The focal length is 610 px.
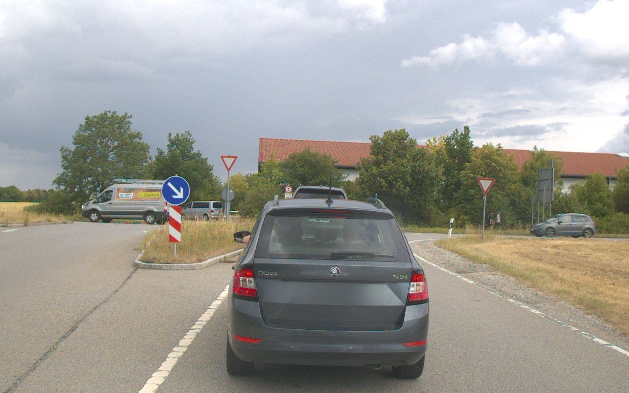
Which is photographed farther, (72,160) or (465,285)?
(72,160)

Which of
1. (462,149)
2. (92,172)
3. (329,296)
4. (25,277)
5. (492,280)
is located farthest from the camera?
(462,149)

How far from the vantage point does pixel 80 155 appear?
4887 centimetres

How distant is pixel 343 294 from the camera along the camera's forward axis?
4.44 m

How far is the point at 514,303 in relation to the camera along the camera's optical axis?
31.1ft

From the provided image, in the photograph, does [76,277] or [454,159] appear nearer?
[76,277]

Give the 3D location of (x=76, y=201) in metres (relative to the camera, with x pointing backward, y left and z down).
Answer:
(-49.82, 19.49, 0.39)

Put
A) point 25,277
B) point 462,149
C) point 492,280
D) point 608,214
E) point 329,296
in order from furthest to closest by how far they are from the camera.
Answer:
1. point 462,149
2. point 608,214
3. point 492,280
4. point 25,277
5. point 329,296

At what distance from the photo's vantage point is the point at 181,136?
6754 centimetres

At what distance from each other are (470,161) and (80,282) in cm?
5274

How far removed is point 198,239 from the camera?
16969 mm

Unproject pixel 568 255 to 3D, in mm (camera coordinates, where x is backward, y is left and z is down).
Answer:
(-20951, -8740, 1940)

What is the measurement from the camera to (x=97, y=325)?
683 centimetres

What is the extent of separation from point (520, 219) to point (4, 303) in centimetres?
4895

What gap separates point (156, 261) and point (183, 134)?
187 feet

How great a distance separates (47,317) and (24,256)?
25.5 feet

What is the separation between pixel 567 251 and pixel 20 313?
19551 mm

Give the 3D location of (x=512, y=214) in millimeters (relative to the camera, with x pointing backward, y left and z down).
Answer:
(-52290, -17016, 1475)

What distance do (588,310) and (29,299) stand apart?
8121 mm

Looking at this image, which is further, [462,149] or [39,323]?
[462,149]

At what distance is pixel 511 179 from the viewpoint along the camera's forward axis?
56323mm

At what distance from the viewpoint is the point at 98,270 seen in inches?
468

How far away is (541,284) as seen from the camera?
39.9ft
